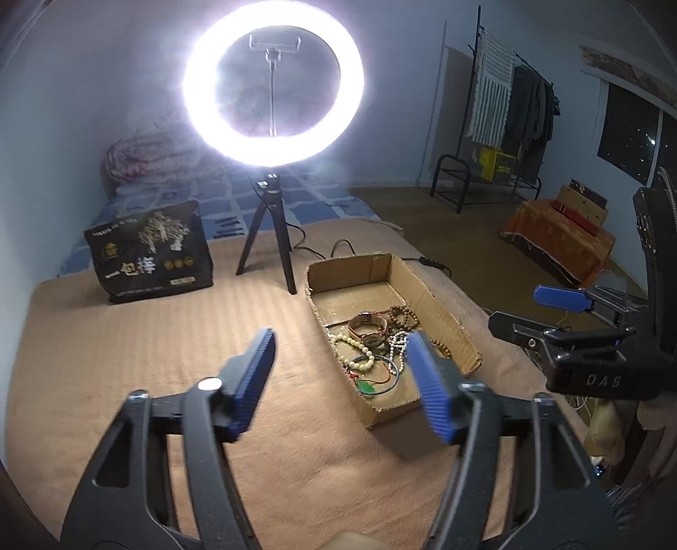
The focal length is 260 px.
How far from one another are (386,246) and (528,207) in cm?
130.3

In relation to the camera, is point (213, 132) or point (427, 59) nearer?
point (213, 132)

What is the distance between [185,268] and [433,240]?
1.287 meters

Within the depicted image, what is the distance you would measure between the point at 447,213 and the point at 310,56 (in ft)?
5.551

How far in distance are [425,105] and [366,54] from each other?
665 mm

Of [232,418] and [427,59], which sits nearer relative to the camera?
[232,418]

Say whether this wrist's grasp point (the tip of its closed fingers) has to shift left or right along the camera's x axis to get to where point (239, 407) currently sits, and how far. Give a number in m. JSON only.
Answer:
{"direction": "left", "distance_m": 0.030}

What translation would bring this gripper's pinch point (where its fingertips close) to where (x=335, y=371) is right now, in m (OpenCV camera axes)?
(-0.005, 0.106, 0.202)

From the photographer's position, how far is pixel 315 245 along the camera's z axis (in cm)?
58.8

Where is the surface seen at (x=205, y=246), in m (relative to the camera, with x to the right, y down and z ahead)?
(-0.234, -0.037, 0.412)

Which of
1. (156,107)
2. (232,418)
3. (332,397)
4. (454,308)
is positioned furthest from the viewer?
(156,107)

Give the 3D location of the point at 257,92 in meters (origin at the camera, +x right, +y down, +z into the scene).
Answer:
(-0.119, -0.254, 0.303)

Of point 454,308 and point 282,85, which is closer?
point 282,85

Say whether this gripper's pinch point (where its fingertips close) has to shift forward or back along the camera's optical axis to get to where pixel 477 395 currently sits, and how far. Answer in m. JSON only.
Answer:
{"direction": "back", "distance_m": 0.062}

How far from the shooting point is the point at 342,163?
1.830 m

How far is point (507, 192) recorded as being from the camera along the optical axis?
2521mm

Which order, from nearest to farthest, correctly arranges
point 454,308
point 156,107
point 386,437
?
point 386,437
point 454,308
point 156,107

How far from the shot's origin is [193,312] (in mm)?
387

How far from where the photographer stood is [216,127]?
30.4cm

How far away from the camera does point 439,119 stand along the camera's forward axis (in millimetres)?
1869

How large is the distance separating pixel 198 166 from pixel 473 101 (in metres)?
1.812

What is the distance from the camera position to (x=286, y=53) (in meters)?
0.273

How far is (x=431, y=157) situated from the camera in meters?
2.074

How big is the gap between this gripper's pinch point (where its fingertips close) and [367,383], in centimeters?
21.7

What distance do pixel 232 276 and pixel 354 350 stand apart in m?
0.273

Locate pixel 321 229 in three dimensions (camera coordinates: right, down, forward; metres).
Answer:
(-0.045, -0.096, 0.654)

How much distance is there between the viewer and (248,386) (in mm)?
75
